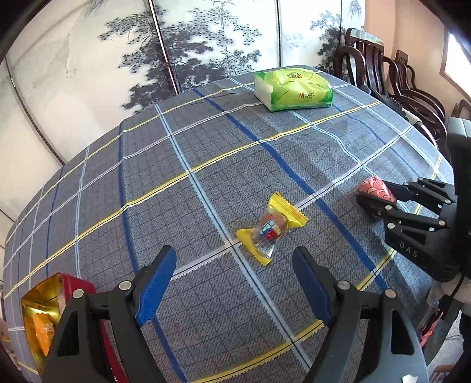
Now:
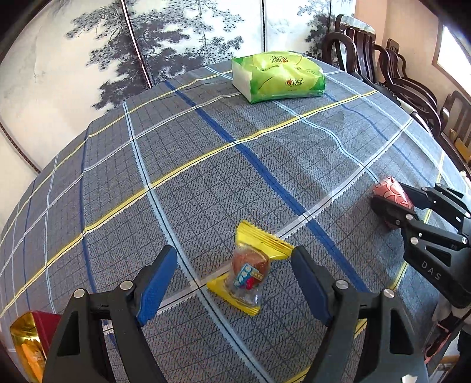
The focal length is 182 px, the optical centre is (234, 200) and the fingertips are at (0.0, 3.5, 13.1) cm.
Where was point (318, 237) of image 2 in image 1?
[324, 211]
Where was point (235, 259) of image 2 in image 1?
[263, 217]
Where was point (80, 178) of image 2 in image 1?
[118, 165]
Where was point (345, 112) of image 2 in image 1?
[348, 120]
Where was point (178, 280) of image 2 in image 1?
[214, 240]
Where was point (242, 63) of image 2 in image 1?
[264, 78]
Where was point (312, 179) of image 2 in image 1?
[319, 170]
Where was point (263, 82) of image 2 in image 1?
[281, 95]
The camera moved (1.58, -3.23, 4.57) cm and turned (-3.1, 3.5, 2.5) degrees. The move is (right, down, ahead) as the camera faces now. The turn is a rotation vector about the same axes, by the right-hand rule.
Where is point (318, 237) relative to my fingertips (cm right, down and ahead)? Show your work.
In image 1: (324, 211)
Lens distortion: small
With the camera's turn undone = (324, 211) rotated by (3.1, -3.5, -2.5) degrees = (311, 197)
Parallax in y = 197 - 237 = -40 px
Pixels from centre = 197 - 200 = -3 px
Depth = (focal length * move down - pixels from centre * move ahead) / parallax = (182 * (-3.23) - (-3) * 4.57) / (-40) = (-587.86 - (-13.71)) / (-40) = -574.15 / (-40) = 14.4 cm
Right of the camera: about 7.4 cm
Down from the camera: about 3.2 cm
Offset = (right, down, depth) - fingertips = (7.4, 3.2, 14.4) - (0.0, 3.5, 13.1) = (7.4, -0.3, 1.3) cm
Between the fingers? no
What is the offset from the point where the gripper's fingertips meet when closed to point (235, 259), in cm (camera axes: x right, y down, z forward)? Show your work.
In image 1: (263, 217)
Lens distortion: small
With the camera's turn undone = (263, 217) rotated by (3.1, -3.5, -2.5) degrees = (252, 206)
Parallax in y = 206 - 259 = -53 px
Pixels from centre = 206 - 200 = 6 px
Depth = (focal length * move down - pixels from centre * move ahead) / parallax = (182 * (-3.23) - 6 * 4.57) / (-53) = (-587.86 - 27.42) / (-53) = -615.28 / (-53) = 11.6 cm
Right of the camera = (x - centre x) * depth / focal length = (235 - 234) * 11.6 / 182 = 0.1 cm
Down from the camera = (y - centre y) * depth / focal length = (259 - 200) * 11.6 / 182 = 3.8 cm
Offset = (right, down, depth) - fingertips = (0.1, 3.8, 11.6) - (0.0, 3.5, 13.1) = (0.1, 0.3, -1.5) cm
Between the fingers? yes
